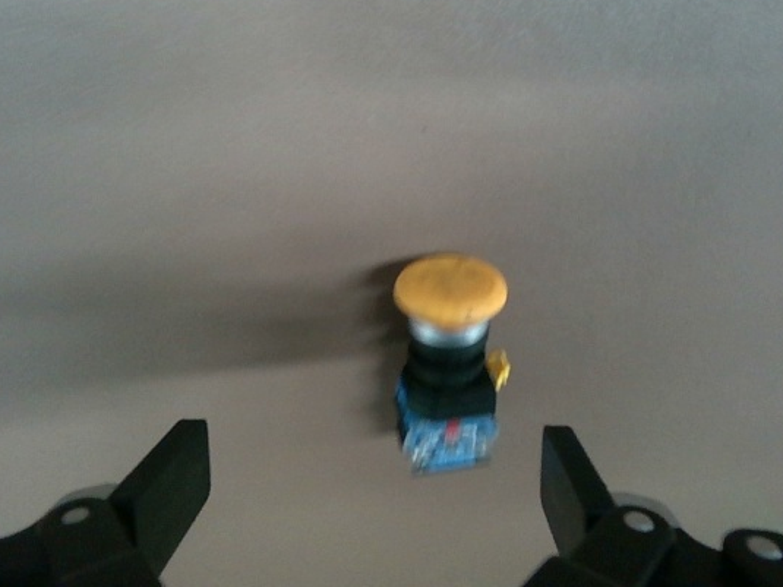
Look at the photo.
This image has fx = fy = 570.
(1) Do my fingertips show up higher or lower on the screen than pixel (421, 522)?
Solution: higher
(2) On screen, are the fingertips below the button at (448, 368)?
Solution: yes
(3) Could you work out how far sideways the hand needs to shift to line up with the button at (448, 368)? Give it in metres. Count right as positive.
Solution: 0.023
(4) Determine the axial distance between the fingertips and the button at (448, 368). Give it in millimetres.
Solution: 38
